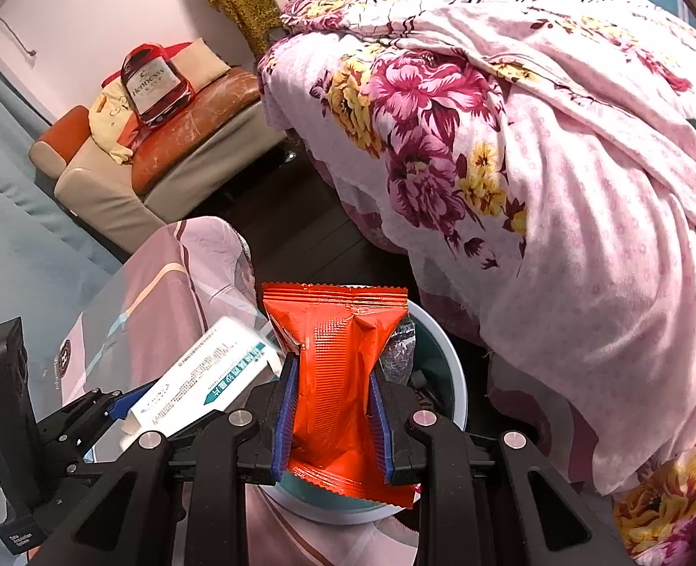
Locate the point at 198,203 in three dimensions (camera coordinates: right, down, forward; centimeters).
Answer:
(-61.2, -33.2, 110.4)

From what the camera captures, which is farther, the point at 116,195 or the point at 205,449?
the point at 116,195

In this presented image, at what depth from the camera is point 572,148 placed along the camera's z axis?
0.466ft

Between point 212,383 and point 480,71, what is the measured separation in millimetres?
339

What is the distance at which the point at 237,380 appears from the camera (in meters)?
0.18

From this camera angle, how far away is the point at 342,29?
384 millimetres

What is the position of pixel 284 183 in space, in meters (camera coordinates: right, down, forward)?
(-0.266, -0.427, 1.218)

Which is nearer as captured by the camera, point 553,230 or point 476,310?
point 553,230

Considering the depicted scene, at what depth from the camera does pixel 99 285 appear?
0.82 m

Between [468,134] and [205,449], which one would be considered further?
[468,134]

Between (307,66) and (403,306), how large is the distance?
0.43m

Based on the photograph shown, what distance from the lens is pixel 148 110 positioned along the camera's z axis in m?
0.94

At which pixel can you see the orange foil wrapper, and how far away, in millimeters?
(337, 363), 110 millimeters

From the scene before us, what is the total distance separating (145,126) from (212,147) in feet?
1.52

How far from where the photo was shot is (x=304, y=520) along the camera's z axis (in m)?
0.23

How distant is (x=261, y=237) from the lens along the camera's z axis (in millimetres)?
1115

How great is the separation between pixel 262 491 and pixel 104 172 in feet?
4.18

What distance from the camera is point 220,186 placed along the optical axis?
1165 millimetres
